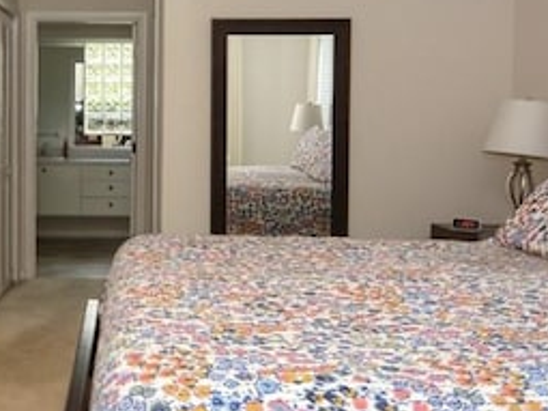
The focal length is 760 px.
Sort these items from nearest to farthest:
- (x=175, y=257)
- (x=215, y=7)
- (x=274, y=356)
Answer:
(x=274, y=356) < (x=175, y=257) < (x=215, y=7)

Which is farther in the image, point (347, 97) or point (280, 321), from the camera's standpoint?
point (347, 97)

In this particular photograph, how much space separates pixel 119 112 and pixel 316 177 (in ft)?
14.9

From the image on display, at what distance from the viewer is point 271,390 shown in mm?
1520

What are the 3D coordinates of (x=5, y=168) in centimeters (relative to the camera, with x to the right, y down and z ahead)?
(-190, -25, 515)

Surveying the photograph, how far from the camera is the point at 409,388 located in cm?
158

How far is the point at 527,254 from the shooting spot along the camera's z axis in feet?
9.95

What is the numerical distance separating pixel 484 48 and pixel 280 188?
1.39 metres

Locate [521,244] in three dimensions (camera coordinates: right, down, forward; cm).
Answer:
(89, 13, 311)

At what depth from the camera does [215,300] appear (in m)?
2.10

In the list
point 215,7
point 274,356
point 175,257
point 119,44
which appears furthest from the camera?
point 119,44

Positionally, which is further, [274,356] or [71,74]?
[71,74]

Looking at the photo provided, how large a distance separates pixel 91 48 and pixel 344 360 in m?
7.33

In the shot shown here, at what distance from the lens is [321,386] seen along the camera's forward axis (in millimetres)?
1551

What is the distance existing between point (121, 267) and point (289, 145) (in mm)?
2048

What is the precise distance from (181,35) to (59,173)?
4120 mm

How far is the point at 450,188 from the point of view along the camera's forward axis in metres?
4.65

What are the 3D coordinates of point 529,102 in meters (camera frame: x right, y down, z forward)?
(1.19, -0.51, 3.98)

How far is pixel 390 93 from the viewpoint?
4.54m

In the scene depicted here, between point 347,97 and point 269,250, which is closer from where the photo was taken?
point 269,250

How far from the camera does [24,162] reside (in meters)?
5.58

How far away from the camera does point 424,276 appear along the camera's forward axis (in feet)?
8.43

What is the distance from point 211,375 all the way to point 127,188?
22.0 feet
